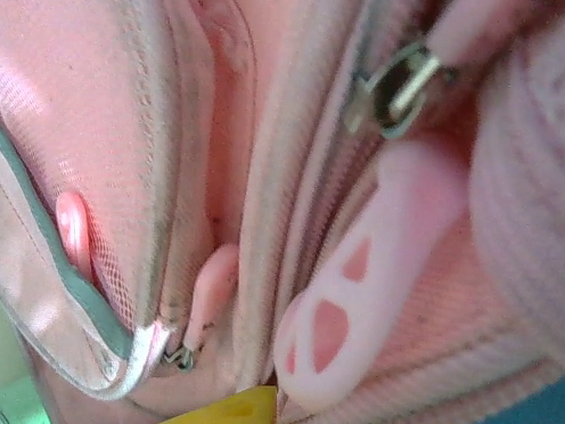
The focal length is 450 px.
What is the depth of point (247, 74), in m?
0.076
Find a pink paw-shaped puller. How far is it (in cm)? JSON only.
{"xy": [370, 276], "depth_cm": 5.2}
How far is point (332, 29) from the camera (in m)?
0.051
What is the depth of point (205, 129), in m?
0.085
